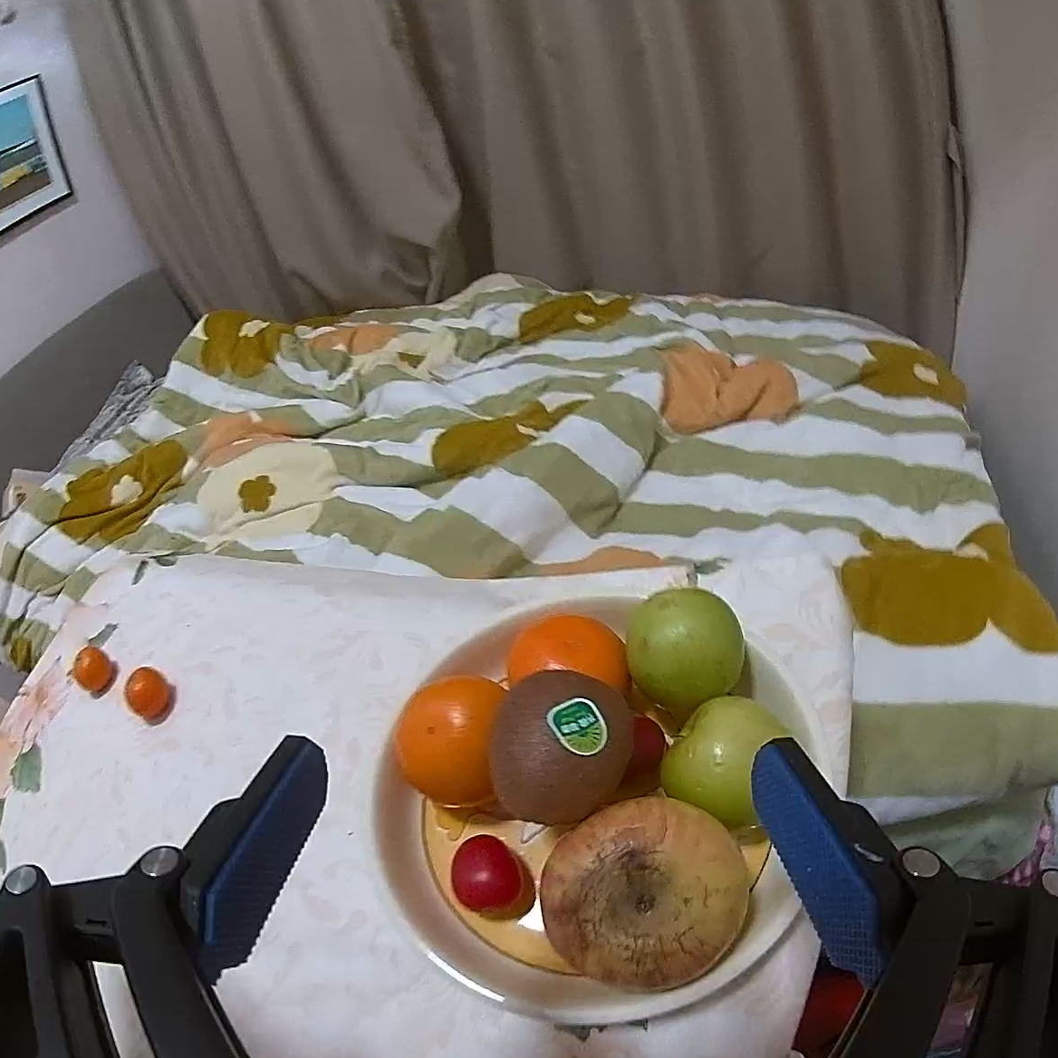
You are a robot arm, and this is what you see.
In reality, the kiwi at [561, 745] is 4.9 centimetres wide.
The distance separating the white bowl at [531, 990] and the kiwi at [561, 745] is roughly 9.9 centimetres.
